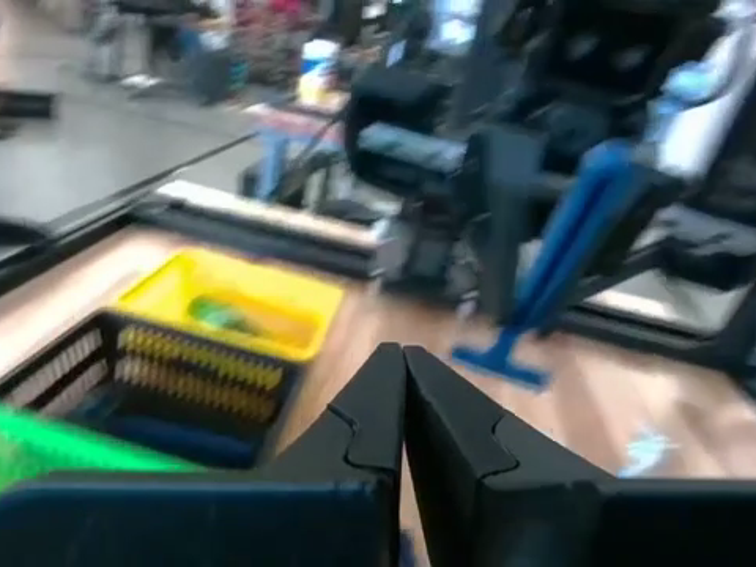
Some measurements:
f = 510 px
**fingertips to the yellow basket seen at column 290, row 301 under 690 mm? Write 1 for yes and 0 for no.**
1

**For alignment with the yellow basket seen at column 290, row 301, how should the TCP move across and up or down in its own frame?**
left: 69 mm; down: 114 mm

